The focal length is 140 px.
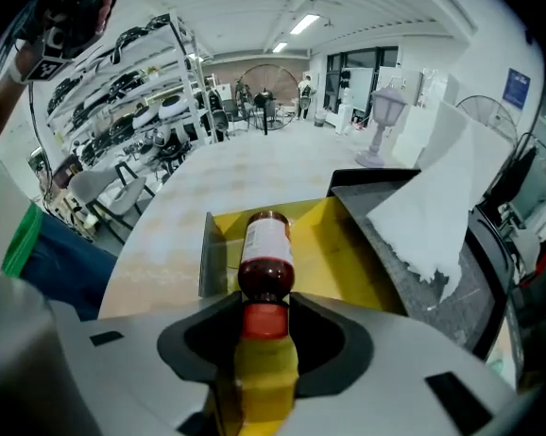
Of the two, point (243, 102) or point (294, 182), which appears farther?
point (243, 102)

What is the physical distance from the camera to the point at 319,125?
4.466 m

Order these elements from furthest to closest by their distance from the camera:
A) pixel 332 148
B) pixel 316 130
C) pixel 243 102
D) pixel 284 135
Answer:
pixel 316 130 > pixel 243 102 > pixel 284 135 > pixel 332 148

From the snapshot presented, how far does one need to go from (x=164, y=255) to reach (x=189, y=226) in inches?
2.21

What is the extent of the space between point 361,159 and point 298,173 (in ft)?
0.581

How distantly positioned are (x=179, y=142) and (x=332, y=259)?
1493mm

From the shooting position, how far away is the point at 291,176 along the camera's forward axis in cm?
28.2

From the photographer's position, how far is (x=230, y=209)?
21.9 cm

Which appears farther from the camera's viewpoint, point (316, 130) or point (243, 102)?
point (316, 130)

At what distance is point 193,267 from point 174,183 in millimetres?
224

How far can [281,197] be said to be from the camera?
236 millimetres

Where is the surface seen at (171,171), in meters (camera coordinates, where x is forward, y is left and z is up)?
(1.175, 0.989, 0.468)

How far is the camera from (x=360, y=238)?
17.1 cm

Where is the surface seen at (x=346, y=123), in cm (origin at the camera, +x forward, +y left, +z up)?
(369.4, -226.4, 291.0)

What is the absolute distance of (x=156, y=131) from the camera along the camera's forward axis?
2.919 ft

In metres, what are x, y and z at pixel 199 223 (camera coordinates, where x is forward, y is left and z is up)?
(0.200, 0.111, -0.008)

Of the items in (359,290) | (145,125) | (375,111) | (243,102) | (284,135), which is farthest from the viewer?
(243,102)

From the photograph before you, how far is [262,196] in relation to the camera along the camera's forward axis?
0.781ft

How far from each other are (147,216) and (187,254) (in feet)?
0.450

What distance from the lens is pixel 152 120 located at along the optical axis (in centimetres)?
87.3

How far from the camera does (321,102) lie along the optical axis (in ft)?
15.196

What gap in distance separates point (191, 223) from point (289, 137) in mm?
417

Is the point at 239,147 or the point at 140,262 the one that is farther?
the point at 239,147
